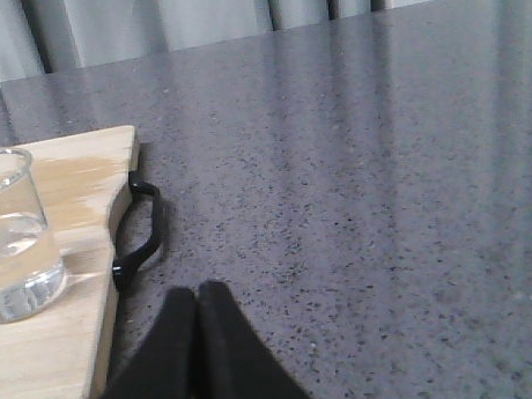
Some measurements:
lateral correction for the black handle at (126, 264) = Left
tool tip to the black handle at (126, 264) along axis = 0.139 metres
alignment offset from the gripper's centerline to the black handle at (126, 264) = 0.035 metres to the left, then 0.065 metres down
